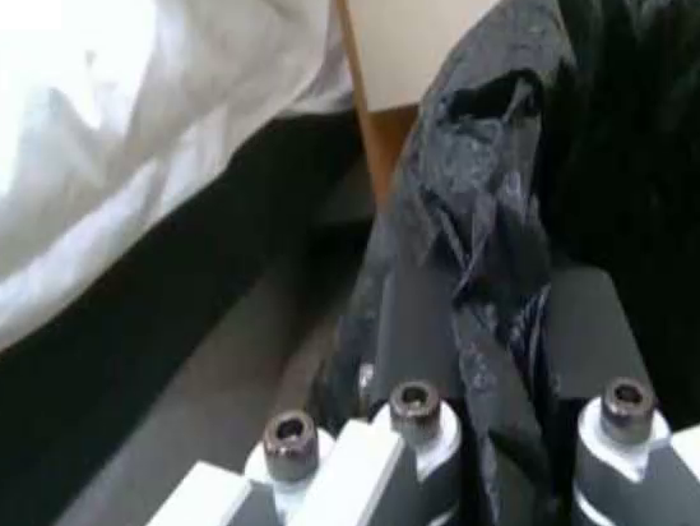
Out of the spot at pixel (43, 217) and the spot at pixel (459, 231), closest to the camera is the spot at pixel (459, 231).
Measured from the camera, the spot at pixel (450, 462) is 9.4 cm away.
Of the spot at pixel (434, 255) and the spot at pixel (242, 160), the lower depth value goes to the spot at pixel (434, 255).
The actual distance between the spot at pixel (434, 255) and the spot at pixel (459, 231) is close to 0.6 cm.
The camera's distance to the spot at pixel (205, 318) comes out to 64.5 cm.
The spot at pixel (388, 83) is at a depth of 72.8 cm.
